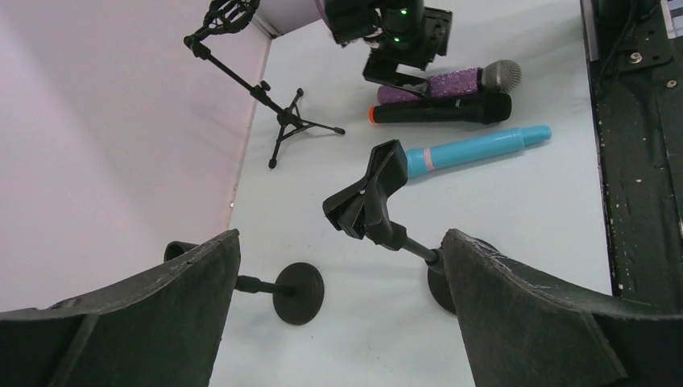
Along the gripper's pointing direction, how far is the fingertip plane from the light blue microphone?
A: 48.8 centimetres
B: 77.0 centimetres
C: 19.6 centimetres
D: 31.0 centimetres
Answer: D
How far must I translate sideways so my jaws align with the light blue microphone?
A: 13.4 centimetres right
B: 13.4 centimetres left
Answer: A
